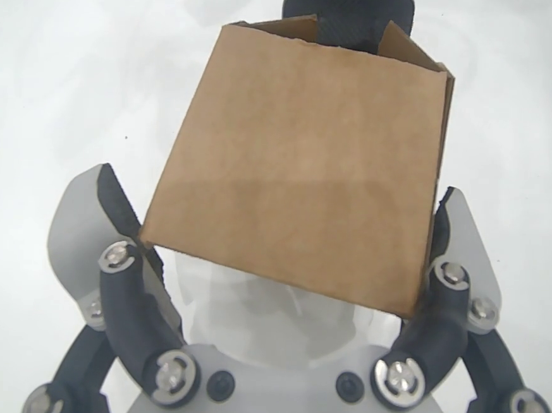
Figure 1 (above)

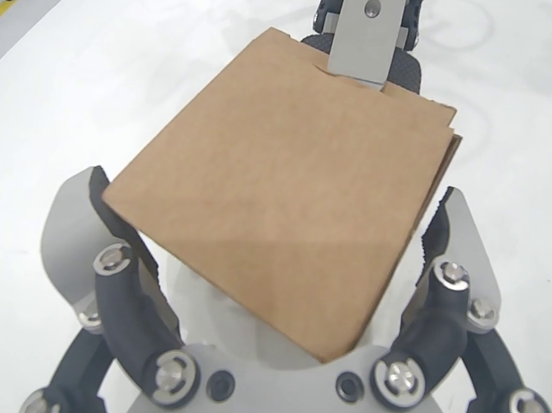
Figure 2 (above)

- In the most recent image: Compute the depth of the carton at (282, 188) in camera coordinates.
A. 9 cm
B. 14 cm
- A
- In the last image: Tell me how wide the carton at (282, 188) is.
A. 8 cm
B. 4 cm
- A
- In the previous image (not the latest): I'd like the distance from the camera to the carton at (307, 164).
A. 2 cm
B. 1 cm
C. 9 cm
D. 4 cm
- C
